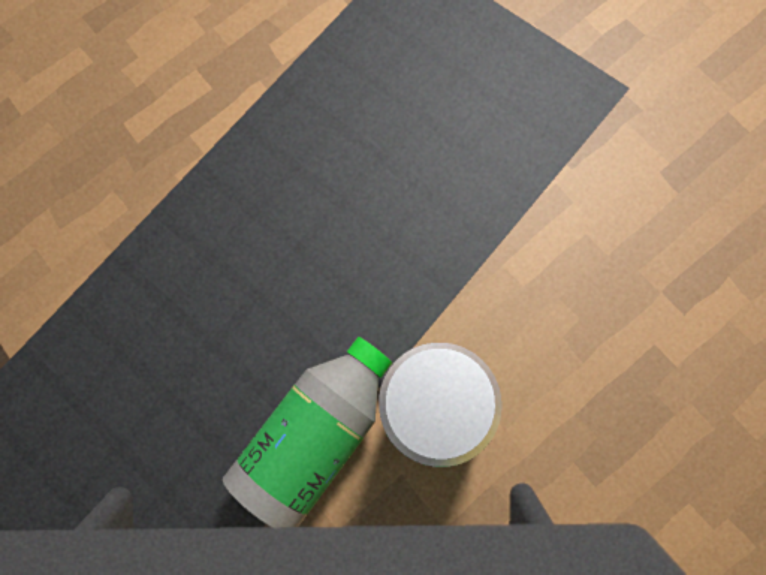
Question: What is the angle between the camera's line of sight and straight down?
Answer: 15°

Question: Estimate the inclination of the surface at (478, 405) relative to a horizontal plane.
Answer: 0°

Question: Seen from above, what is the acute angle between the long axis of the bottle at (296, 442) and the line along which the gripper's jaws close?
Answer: 52°

